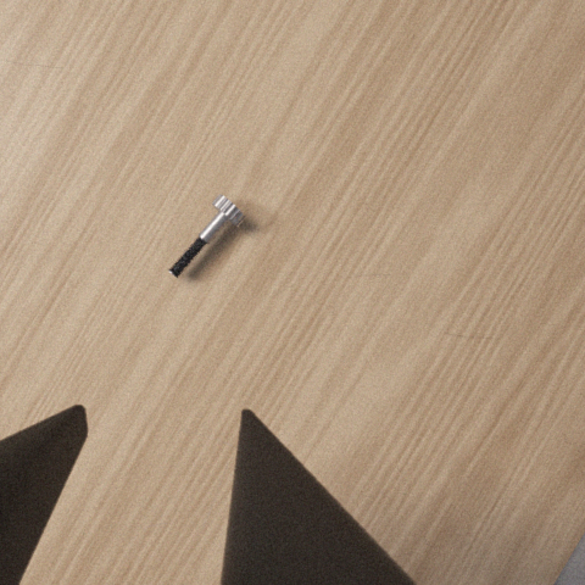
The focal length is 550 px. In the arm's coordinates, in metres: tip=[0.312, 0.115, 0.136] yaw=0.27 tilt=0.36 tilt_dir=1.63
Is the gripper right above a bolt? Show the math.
Bolt: at (210, 232)
Where the gripper would land: (198, 348)
Offset right in the picture ≈ 0.004 m
Offset up in the picture ≈ 0.049 m
Picture right, in the arm's axes = (cos(yaw), sin(yaw)) = (cos(0.27), sin(0.27)) = (0.964, 0.267)
Picture up, in the arm's axes = (-sin(yaw), cos(yaw)) = (-0.267, 0.964)
Move = offset right × picture right + offset up × picture up = 0.004 × (0.964, 0.267) + 0.049 × (-0.267, 0.964) = (-0.009, 0.048) m
Target = tip + move = (0.312, 0.115) + (-0.009, 0.048) = (0.303, 0.163) m
Length of the move = √((-0.009)² + 0.048²) = 0.049 m
Lined up (within 0.02 m)? 0.049 ≥ 0.02, so no
